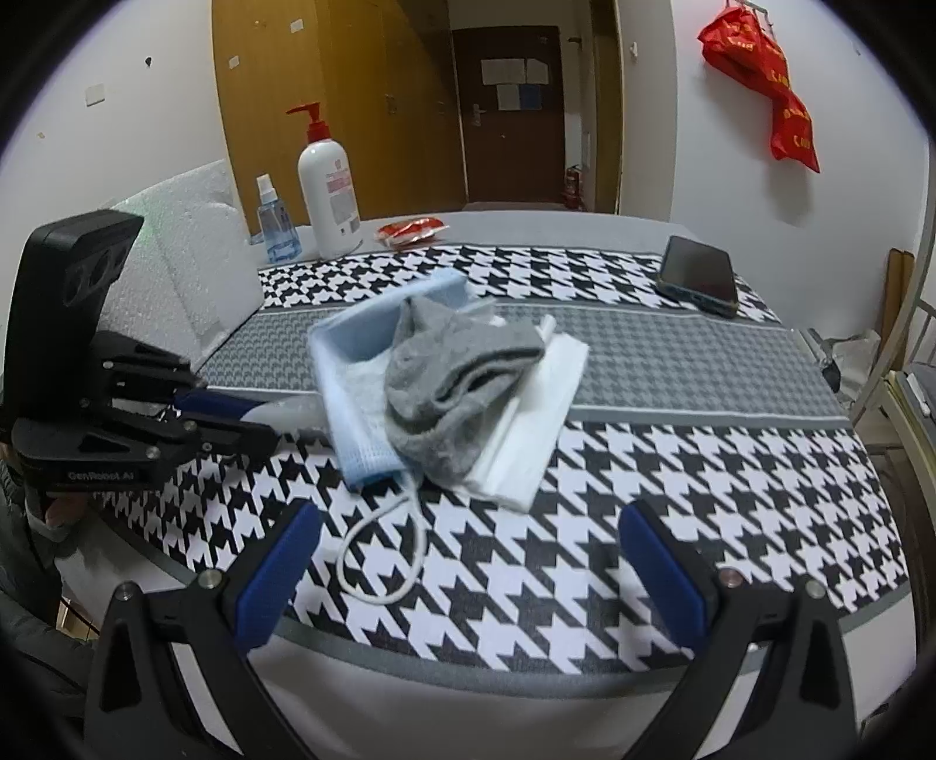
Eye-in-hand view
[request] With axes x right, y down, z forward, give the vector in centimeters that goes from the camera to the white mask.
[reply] (3.3, 1.1, 16.7)
